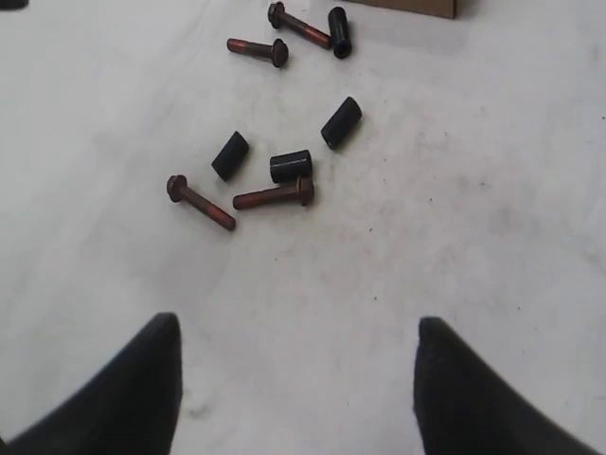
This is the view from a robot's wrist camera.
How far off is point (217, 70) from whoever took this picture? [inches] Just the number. 16.1
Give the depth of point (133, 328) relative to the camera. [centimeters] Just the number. 34.7
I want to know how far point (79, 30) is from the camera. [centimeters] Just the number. 50.8
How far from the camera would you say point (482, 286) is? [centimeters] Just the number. 25.3
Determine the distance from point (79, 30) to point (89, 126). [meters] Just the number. 0.132
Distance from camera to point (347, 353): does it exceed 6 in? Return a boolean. true
